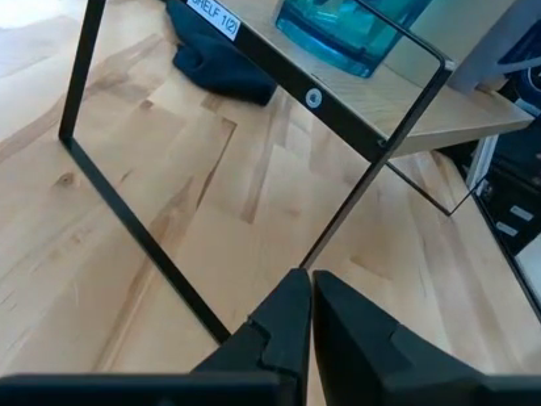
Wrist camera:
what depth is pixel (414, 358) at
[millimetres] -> 61 mm
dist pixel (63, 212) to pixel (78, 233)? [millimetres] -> 15 mm
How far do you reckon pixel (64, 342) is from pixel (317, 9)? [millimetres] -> 182 mm
